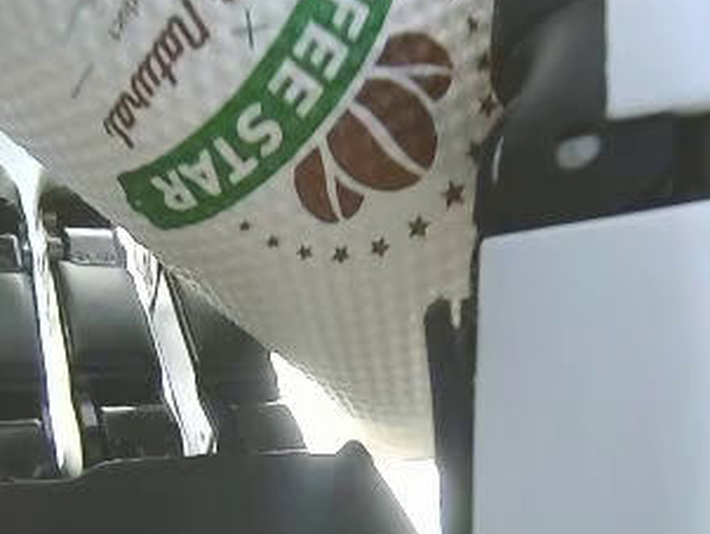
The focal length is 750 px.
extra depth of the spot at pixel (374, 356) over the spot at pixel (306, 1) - 21mm
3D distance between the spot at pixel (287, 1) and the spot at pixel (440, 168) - 28mm
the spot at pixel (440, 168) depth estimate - 101mm
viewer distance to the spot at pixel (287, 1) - 91mm
